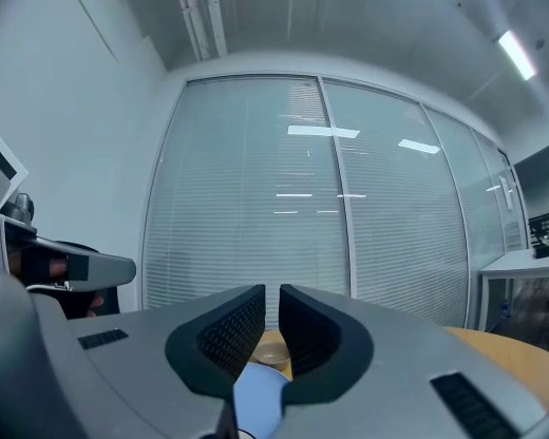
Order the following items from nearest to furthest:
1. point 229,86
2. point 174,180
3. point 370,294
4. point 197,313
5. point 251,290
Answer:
1. point 197,313
2. point 251,290
3. point 370,294
4. point 174,180
5. point 229,86

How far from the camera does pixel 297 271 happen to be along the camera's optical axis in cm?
75.3

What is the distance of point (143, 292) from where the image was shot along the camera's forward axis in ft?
2.29

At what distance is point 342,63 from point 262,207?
1.59 m

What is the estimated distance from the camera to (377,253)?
74.9 centimetres

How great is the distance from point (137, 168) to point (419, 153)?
6.404 feet

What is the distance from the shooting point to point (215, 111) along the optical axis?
932 millimetres

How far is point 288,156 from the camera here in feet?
2.84

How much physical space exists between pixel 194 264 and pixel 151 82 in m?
1.44

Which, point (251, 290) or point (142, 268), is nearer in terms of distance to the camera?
point (251, 290)

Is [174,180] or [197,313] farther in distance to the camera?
[174,180]

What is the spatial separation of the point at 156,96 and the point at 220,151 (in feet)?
2.99

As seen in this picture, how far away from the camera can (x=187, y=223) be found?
792 mm

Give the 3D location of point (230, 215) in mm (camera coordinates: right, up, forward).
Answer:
(-223, 17, 802)

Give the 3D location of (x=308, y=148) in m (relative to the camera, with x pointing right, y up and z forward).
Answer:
(0.203, 0.420, 0.876)

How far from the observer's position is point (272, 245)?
30.56 inches

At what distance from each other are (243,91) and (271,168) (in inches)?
28.23

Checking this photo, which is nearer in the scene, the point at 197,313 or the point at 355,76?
the point at 197,313

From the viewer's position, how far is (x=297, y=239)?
783 millimetres

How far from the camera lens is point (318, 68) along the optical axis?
3.320ft

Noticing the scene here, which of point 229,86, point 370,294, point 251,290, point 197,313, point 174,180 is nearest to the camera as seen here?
point 197,313

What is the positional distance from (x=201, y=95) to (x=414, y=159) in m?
1.66

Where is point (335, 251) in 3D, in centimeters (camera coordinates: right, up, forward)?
(30.3, -16.5, 77.1)
